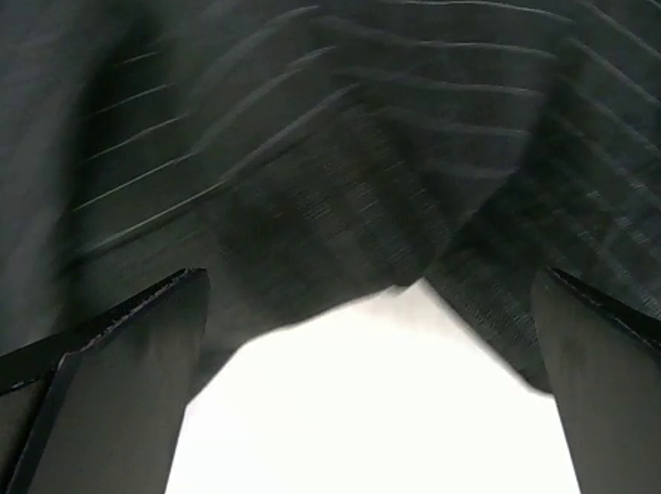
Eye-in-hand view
Next, the distance between the surface at (526, 482) and the surface at (502, 343).
6.2 centimetres
I need to know which is nearer the camera, the surface at (138, 380) or the surface at (560, 68).
The surface at (138, 380)
How far back from the lens is the surface at (228, 180)?
20.0 centimetres
At what distance from the camera does the surface at (486, 233) appear?
22.0 centimetres
distance camera the surface at (502, 343)
22.6 centimetres
Please give distance of the surface at (490, 157) from the surface at (486, 233).
2.9 centimetres
